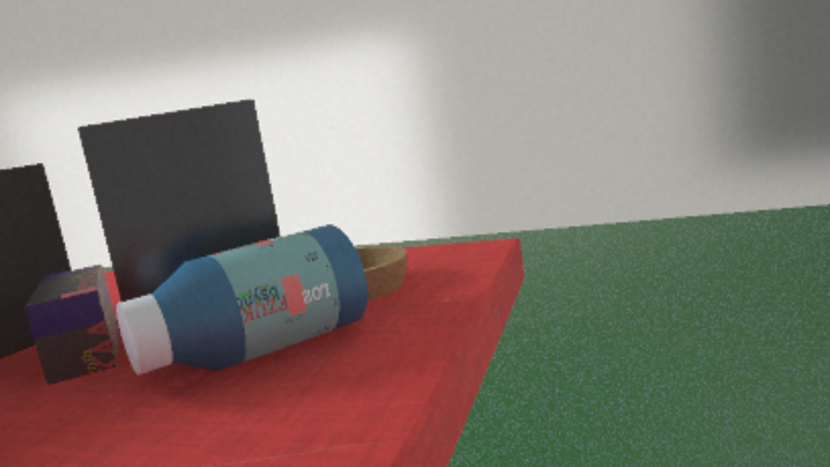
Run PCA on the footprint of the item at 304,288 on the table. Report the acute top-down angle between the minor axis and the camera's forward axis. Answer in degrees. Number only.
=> 36
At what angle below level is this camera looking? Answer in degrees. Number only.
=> 11
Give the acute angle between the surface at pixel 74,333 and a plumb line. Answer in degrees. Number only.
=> 0
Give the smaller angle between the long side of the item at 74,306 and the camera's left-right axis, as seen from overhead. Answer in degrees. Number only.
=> 65
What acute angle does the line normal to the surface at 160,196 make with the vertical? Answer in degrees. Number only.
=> 90
